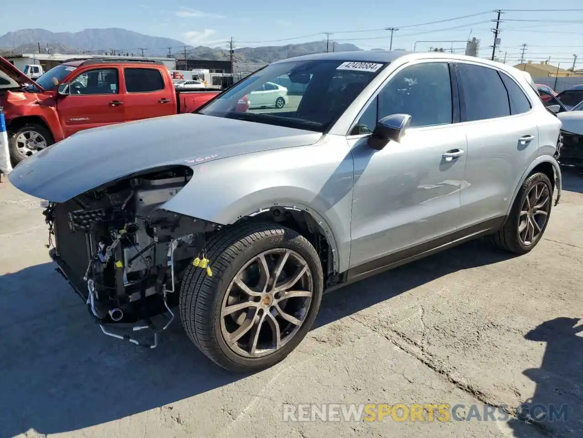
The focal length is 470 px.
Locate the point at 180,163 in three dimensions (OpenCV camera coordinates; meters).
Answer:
(-0.58, -0.29, 2.44)

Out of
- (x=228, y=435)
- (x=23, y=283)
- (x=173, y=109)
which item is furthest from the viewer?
(x=173, y=109)

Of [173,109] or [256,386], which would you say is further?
[173,109]

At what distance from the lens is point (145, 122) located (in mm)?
3514

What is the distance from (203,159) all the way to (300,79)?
1.49m

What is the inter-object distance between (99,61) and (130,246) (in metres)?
7.85

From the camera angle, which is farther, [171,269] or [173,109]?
[173,109]

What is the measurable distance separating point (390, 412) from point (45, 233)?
415 centimetres

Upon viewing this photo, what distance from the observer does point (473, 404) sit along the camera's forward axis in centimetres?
262

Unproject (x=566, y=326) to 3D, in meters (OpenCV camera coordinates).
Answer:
(2.01, 0.79, 3.46)

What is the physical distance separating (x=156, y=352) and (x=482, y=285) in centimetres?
277

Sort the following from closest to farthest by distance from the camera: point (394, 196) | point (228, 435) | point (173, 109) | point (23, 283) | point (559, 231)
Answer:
point (228, 435) → point (394, 196) → point (23, 283) → point (559, 231) → point (173, 109)

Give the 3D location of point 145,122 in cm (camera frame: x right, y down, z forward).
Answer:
(-110, -73, 355)

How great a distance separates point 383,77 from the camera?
3209 mm

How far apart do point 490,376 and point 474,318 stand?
0.74 m

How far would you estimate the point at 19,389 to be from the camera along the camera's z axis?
265 cm

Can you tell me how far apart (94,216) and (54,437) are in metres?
1.11

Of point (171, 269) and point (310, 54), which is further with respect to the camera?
point (310, 54)

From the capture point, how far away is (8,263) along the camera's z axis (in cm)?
429

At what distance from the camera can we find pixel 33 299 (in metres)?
3.62

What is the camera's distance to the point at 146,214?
241 centimetres

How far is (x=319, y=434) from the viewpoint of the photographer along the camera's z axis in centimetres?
240

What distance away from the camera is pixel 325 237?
9.57 feet
